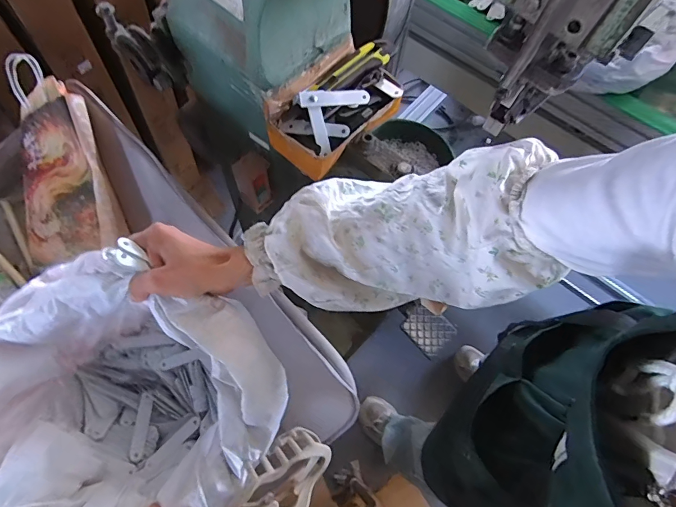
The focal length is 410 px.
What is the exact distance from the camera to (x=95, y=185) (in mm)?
602

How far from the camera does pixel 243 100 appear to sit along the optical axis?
1.880 ft

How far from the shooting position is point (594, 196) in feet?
0.838

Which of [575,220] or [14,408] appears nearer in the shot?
[575,220]

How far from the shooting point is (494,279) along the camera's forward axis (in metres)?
0.325

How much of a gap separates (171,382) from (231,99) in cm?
42.0

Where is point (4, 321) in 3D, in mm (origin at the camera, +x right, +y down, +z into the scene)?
(-360, 73, 419)

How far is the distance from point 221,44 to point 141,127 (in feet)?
2.668

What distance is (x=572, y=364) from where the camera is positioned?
45.3 centimetres

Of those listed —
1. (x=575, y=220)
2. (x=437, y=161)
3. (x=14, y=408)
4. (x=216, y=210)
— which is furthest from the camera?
(x=216, y=210)

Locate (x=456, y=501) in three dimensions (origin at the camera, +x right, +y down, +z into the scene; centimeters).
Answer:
(17.0, 35.9, 60.2)

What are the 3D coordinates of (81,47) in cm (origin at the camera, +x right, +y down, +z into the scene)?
(-59.9, -48.1, 91.2)

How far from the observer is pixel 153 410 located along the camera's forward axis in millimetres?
575

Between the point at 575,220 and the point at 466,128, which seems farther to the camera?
the point at 466,128

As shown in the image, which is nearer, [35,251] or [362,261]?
[362,261]

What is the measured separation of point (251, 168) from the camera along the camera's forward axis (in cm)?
66.9

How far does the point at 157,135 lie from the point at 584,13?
1376mm

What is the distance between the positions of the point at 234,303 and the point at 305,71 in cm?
32.5

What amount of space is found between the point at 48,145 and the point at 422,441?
88.9 centimetres

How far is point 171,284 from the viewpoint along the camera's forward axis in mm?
354

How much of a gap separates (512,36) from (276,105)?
0.316m

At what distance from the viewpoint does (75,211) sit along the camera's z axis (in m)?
0.603

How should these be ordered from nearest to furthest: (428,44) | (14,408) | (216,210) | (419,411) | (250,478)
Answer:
(250,478)
(14,408)
(428,44)
(419,411)
(216,210)
